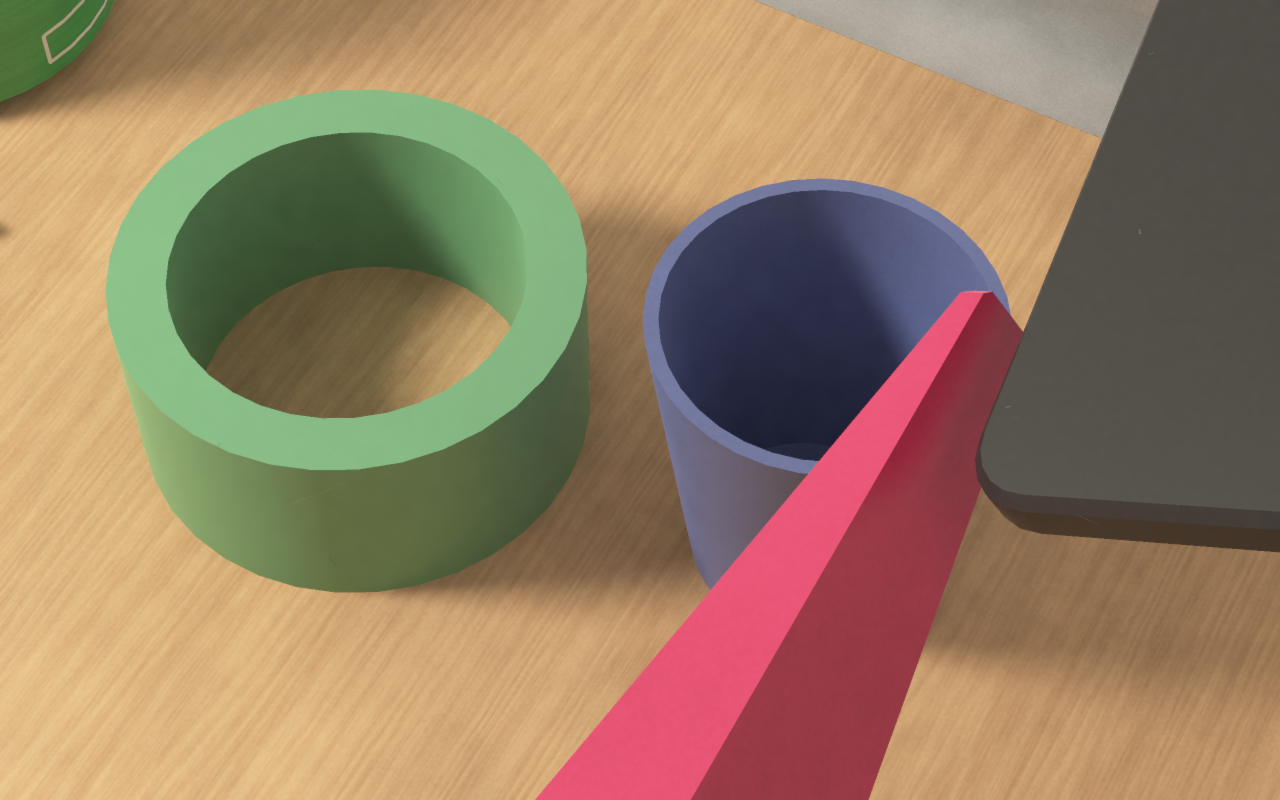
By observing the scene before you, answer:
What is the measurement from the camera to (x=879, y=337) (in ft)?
1.74

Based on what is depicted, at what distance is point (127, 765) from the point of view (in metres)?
0.52

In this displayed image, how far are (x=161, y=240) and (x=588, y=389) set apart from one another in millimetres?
98

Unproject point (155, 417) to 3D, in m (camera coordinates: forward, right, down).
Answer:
(0.517, -0.099, 0.004)

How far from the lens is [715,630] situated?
1.001 feet

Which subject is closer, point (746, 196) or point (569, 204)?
point (746, 196)

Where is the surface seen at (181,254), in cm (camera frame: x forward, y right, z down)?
(54.2, -9.8, -3.1)

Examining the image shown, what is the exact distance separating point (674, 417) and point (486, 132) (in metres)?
0.10

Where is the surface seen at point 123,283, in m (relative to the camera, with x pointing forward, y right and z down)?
(0.529, -0.108, -0.024)

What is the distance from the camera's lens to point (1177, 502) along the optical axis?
0.29m

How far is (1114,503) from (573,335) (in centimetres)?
24.1

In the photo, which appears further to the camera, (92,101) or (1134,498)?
(92,101)

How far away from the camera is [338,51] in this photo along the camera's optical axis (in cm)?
63.1

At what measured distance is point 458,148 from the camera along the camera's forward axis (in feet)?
1.80

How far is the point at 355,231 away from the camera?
581mm

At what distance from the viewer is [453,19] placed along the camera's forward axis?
0.64 m

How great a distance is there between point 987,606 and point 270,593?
0.504ft

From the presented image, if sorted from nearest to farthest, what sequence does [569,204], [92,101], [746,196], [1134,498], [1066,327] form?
[1134,498]
[1066,327]
[746,196]
[569,204]
[92,101]

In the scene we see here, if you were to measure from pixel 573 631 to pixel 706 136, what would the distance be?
141mm

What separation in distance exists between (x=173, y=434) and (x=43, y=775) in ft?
0.25

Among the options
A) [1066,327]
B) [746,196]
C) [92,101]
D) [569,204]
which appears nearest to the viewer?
[1066,327]

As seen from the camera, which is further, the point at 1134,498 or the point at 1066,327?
the point at 1066,327

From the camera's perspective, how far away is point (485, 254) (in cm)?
57.1
